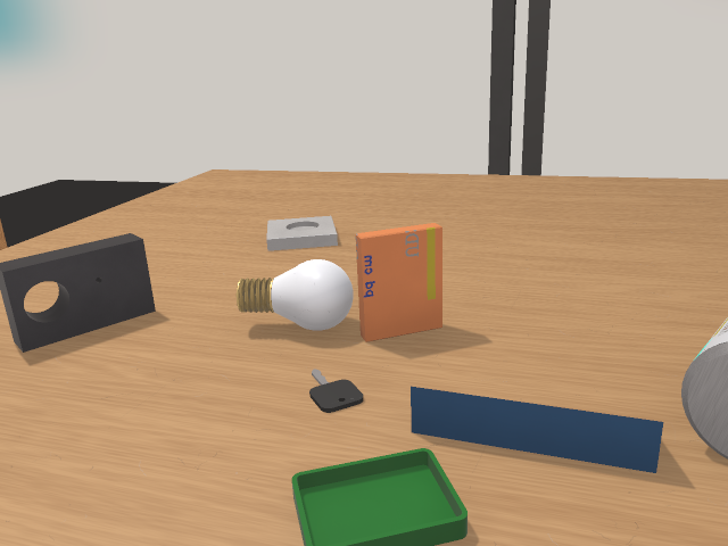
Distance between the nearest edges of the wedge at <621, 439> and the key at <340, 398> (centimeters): 3.5
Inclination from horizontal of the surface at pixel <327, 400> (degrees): 1
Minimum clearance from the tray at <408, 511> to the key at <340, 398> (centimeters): 6.1
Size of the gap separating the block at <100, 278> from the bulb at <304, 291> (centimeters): 8.4
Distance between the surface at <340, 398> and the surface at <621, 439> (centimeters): 15.3
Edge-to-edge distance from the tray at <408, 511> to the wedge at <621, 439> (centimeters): 2.5
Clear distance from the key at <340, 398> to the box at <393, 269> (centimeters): 5.0
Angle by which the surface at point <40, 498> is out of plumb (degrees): 90
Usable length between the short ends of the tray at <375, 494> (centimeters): 6.4
